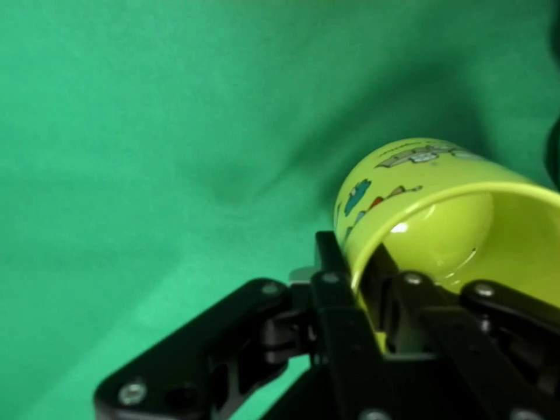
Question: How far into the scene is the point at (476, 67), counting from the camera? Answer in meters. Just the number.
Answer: 0.206

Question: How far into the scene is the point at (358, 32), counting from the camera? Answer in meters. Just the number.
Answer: 0.205

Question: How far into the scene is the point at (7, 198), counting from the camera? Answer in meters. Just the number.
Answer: 0.247

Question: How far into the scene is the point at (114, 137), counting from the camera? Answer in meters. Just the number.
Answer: 0.231

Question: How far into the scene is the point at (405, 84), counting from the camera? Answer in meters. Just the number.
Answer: 0.211

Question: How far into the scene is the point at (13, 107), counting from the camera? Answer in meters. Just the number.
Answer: 0.229

